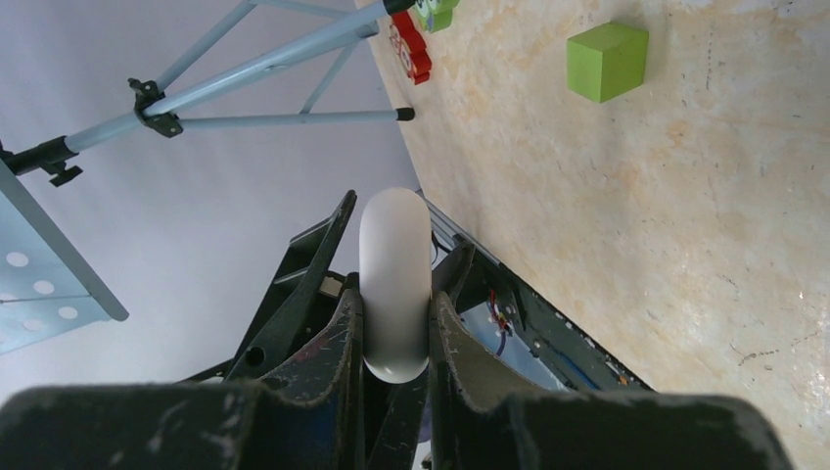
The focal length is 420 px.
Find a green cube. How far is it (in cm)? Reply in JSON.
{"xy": [607, 61], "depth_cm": 18.5}
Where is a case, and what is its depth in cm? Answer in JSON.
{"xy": [394, 255], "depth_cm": 13.4}
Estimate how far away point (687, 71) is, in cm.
17.7
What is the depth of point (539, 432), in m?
0.031
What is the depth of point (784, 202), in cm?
16.2
